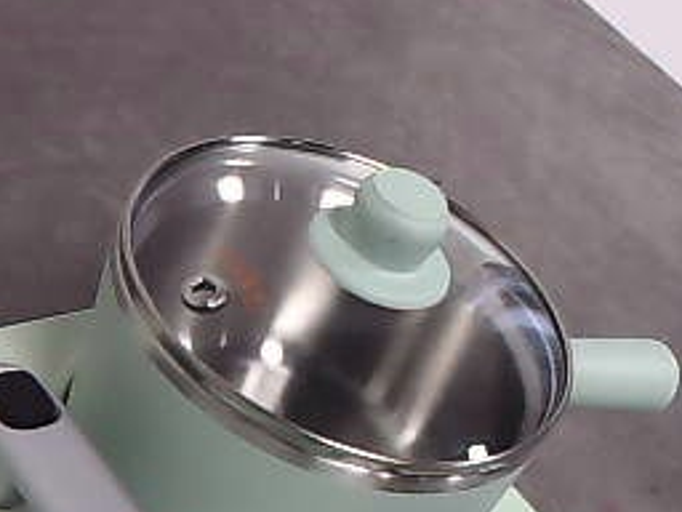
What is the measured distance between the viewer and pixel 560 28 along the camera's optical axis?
3.438 feet

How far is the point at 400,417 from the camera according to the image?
0.36 meters

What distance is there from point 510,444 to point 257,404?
0.09 metres

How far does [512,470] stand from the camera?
375 mm

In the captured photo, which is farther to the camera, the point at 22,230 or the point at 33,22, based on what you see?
the point at 33,22

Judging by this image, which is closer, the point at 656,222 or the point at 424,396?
the point at 424,396

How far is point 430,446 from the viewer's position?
14.24 inches

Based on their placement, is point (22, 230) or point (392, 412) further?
point (22, 230)

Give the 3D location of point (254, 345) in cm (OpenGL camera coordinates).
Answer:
(-2.6, -2.7, -36.2)

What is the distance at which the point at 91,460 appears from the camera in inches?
13.15

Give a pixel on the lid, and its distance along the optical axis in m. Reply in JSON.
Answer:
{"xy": [275, 321], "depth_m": 0.375}

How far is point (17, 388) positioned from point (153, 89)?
1.343 feet

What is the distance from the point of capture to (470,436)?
37.4 cm

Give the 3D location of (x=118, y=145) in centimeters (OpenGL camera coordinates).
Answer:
(-11.8, 5.8, -67.8)

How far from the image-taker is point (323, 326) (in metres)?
0.38

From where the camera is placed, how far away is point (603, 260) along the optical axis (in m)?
0.78

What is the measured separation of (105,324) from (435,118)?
0.49m

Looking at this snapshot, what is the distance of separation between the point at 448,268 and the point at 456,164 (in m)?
0.41
